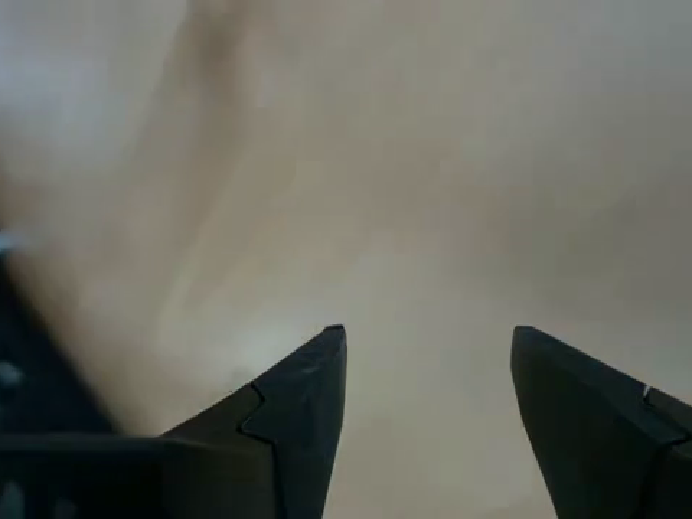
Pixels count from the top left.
depth of the spot at pixel column 662, row 211
In mm, please. 104 mm
Which is farther from the spot the photo was taken from, the spot at pixel column 65, row 97 or the spot at pixel column 307, row 284? the spot at pixel column 65, row 97
How much distance separates the camera from the spot at pixel column 672, row 297, in mm? 107 mm
Using depth, how far is the spot at pixel column 662, row 211 from the spot at pixel column 381, row 332, in mm? 86 mm
Check whether the spot at pixel column 136, row 434 lies at a greater depth than the spot at pixel column 413, row 476. yes
